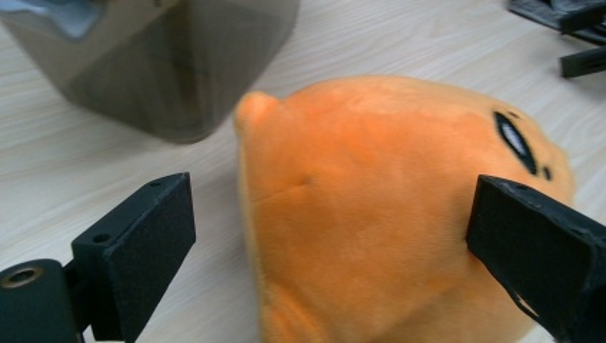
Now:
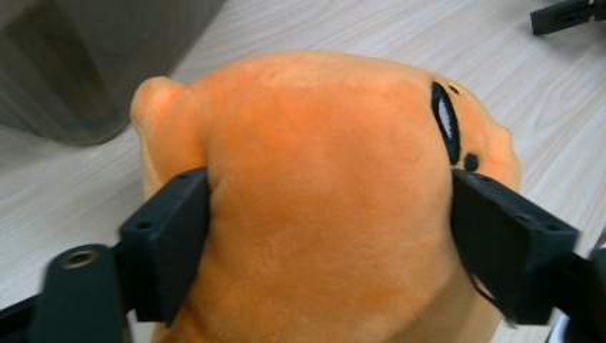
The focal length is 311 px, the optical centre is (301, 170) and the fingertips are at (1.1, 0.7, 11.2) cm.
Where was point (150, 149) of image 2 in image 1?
[248, 150]
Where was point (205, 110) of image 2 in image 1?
[298, 123]
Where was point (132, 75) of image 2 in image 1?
[219, 89]
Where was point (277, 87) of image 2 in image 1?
[363, 113]
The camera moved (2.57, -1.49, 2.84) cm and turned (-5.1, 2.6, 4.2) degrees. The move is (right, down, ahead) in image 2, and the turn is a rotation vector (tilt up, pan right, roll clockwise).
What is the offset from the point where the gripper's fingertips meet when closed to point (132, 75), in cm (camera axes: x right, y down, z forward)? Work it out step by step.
Same point in image 1: (219, 89)
Lens distortion: small
Without the rotation = (219, 89) rotated by (5.1, -2.6, -4.2) degrees = (194, 64)
Shift in x = 194 - 132 = 62 px
Pixels from centre = 194 - 301 = -107 px
Depth = (focal length * move right - pixels from centre * move ahead) / shift = (311 * 2.57 - (-107) * 2.84) / 62 = (799.27 - (-303.88)) / 62 = 1103.15 / 62 = 17.8 cm
Right of the camera = (x - centre x) * depth / focal length = (132 - 301) * 17.8 / 311 = -9.7 cm
Down from the camera = (y - centre y) * depth / focal length = (75 - 170) * 17.8 / 311 = -5.4 cm
Offset = (right, down, depth) - fingertips = (-9.7, -5.4, 17.8) - (1.1, 0.7, 11.2) = (-10.8, -6.1, 6.6) cm
Would the fingertips close on that exact spot? no
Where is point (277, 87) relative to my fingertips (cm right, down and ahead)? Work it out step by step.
Same point in image 1: (363, 113)
Lens distortion: small
Without the rotation = (363, 113) rotated by (5.1, -2.6, -4.2) degrees = (344, 80)
Shift in x = 344 - 277 = 67 px
Pixels from centre = 344 - 301 = 43 px
Depth = (focal length * move right - pixels from centre * move ahead) / shift = (311 * 2.57 - 43 * 2.84) / 67 = (799.27 - 122.12) / 67 = 677.15 / 67 = 10.1 cm
Right of the camera = (x - centre x) * depth / focal length = (277 - 301) * 10.1 / 311 = -0.8 cm
Down from the camera = (y - centre y) * depth / focal length = (87 - 170) * 10.1 / 311 = -2.7 cm
Offset = (right, down, depth) - fingertips = (-0.8, -2.7, 10.1) - (1.1, 0.7, 11.2) = (-1.9, -3.4, -1.1) cm
Would the fingertips close on that exact spot? no
